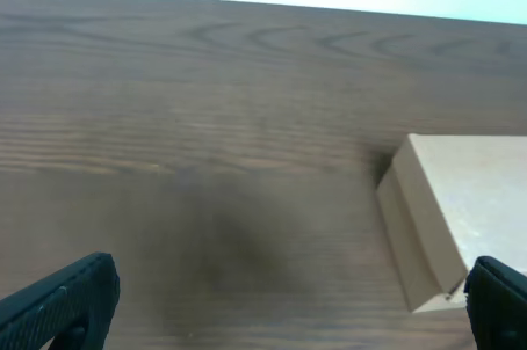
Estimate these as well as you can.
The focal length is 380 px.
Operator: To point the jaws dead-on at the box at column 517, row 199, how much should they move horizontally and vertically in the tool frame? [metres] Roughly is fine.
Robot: Right: 0.19 m, down: 0.11 m.
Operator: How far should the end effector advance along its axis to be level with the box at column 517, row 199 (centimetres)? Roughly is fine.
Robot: 19 cm.
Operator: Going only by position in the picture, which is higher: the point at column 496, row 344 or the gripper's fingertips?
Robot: The gripper's fingertips.
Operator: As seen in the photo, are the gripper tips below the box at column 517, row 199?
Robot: Yes.
